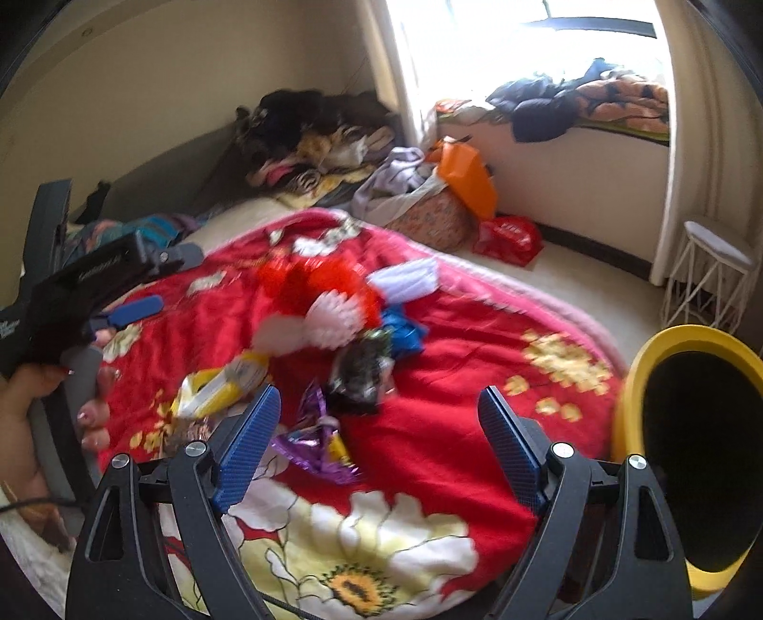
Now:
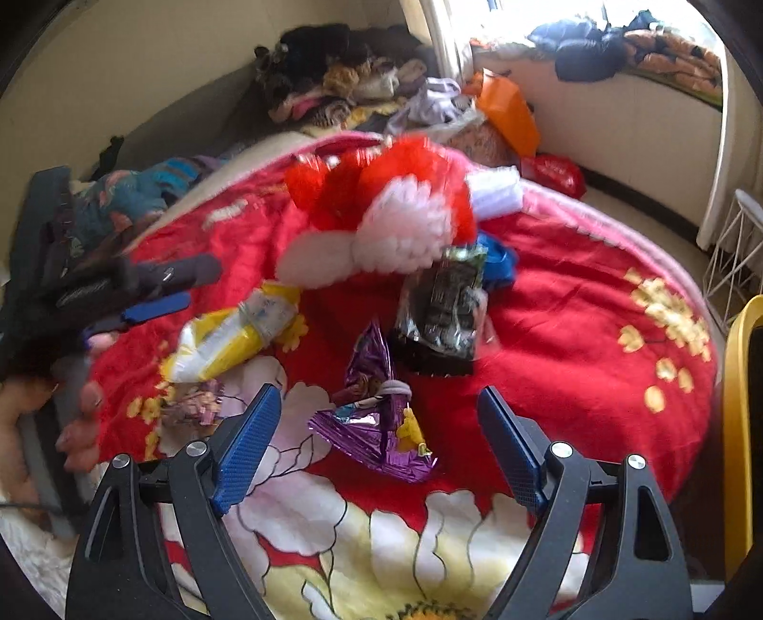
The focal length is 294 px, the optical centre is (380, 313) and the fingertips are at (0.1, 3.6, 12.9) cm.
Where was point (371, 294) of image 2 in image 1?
[316, 361]
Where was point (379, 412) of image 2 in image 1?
[318, 437]
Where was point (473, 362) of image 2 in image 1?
[377, 406]
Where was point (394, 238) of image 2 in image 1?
[322, 329]
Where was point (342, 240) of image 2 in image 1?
[297, 323]
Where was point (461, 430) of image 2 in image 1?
[372, 450]
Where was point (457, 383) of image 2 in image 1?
[369, 419]
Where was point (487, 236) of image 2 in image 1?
[400, 317]
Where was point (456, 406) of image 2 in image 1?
[368, 433]
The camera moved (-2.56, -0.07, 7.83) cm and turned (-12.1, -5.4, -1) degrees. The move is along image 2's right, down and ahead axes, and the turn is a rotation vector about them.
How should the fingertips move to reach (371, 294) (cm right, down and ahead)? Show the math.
Match in image 1: (316, 361)
Lens distortion: too large to triangulate
Depth by eye ≈ 19.7 cm
Right of the camera = (x − centre x) × depth / focal length = (371 − 380) × 19.7 / 294 = -0.6 cm
Down from the camera = (y − centre y) × depth / focal length = (294 − 313) × 19.7 / 294 = -1.3 cm
Offset = (right, down, depth) − fingertips = (-0.6, -1.3, 19.7) − (0.1, 3.6, 12.9) = (-0.7, -4.9, 6.8) cm
Is that point where the fingertips would close? no
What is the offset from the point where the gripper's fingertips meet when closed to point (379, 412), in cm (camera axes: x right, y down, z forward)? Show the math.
Match in image 1: (318, 437)
Lens distortion: too large to triangulate
Depth by eye ≈ 12.2 cm
Right of the camera ≈ 0.0 cm
Down from the camera ≈ 4.3 cm
Offset = (right, down, depth) − fingertips = (0.0, 4.3, 12.2) − (0.1, 3.6, 12.9) = (-0.1, 0.7, -0.7) cm
Is that point where the fingertips would close? yes
